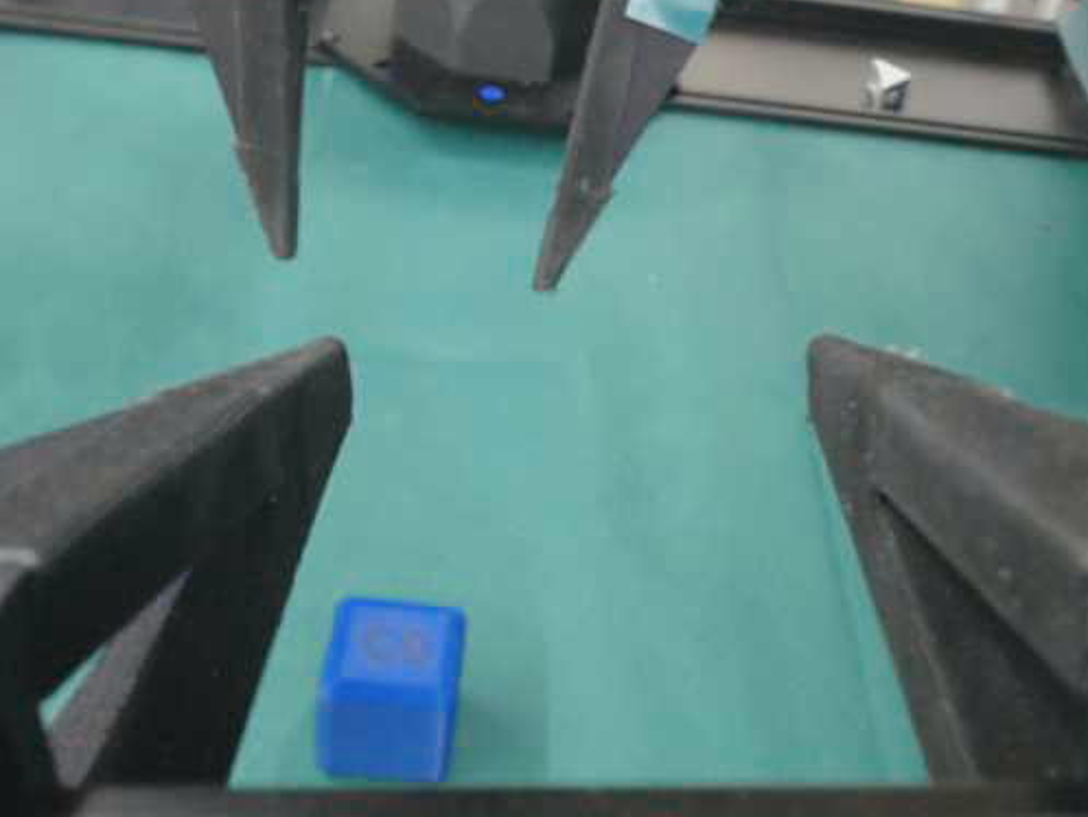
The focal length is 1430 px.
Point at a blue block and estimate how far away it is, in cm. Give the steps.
Pixel: (390, 675)
Opposite edges: (322, 685), (455, 698)
Size in the image = √((455 − 322)² + (698 − 685)²) = 134 px
Real size ≈ 3.8 cm
Distance from the camera = focal length × real size ÷ size in the image = 1430 × 3.8 ÷ 134 = 40.6 cm
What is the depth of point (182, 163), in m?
0.658
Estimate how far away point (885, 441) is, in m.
0.129
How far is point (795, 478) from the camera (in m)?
0.558
